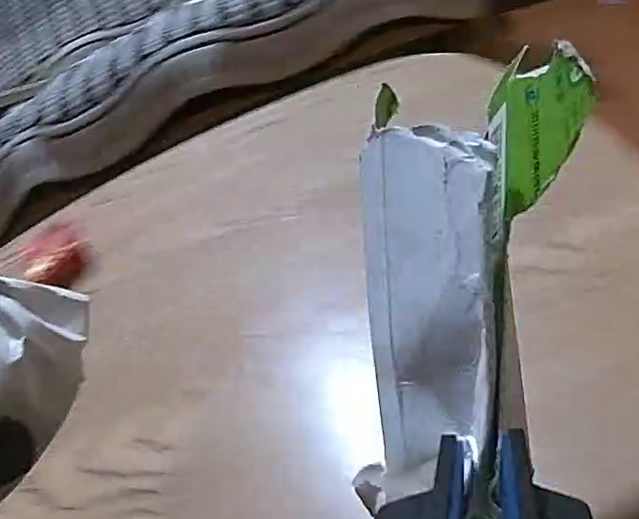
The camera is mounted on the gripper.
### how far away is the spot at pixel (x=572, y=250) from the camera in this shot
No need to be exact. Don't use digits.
Twenty-nine centimetres.

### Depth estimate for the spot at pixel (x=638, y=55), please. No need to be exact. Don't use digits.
One hundred thirty-nine centimetres.

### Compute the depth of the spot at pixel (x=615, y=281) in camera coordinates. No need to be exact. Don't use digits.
Twenty-six centimetres.

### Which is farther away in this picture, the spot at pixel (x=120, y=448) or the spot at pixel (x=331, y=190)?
The spot at pixel (x=331, y=190).

